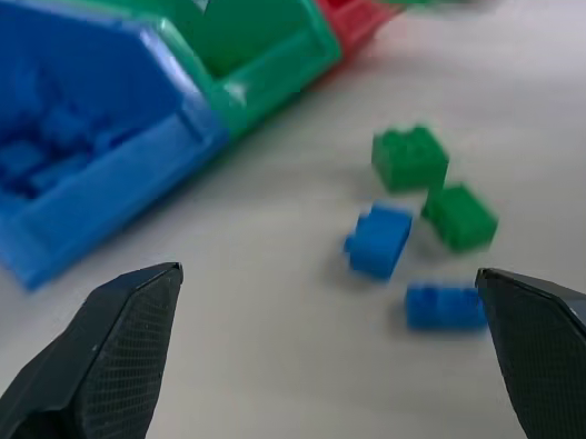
If this image were displayed mirrored, would the green block at <464, 223> show up on the right or left half? -> left
Drawing a vertical line through the green block at <464, 223>, how many of the blue block at <375, 246> and the green block at <464, 223> lie strictly to its left in the picture: one or none? -> one
